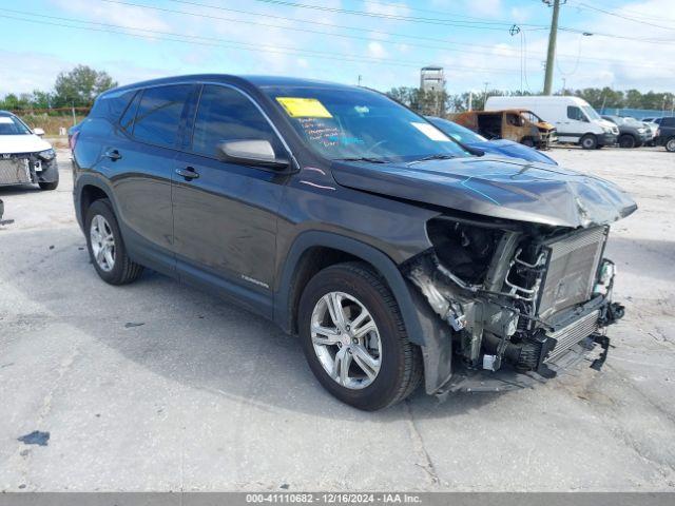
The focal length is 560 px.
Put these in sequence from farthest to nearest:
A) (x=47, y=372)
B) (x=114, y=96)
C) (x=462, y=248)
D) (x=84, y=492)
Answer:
(x=114, y=96), (x=47, y=372), (x=462, y=248), (x=84, y=492)

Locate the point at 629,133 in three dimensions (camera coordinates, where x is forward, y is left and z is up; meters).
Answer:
(30.77, -16.05, 6.59)

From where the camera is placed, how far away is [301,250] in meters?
3.22

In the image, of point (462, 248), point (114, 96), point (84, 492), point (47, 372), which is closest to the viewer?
point (84, 492)

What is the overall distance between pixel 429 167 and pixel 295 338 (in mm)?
1713

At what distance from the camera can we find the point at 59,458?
2.77 meters

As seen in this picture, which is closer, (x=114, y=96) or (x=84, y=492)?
(x=84, y=492)

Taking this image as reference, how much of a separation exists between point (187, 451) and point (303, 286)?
44.4 inches

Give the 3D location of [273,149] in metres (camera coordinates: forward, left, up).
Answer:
(3.37, 0.39, 0.63)

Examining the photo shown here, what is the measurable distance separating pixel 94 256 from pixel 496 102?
31082 millimetres

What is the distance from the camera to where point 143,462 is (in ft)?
9.02

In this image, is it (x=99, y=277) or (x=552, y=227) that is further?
(x=99, y=277)

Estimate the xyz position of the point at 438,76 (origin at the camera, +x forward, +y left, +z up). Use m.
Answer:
(43.03, -7.76, 13.60)

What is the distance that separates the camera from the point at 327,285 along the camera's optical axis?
10.3ft

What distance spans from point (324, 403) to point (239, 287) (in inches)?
38.3

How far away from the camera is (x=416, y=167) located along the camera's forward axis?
3.26 meters

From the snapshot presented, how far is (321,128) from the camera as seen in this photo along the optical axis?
3529 mm

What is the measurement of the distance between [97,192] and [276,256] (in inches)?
113

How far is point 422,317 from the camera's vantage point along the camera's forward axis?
2.76m

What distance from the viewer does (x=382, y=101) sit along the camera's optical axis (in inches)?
172

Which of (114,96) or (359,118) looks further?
(114,96)

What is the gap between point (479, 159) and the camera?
149 inches

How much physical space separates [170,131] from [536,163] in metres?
2.67
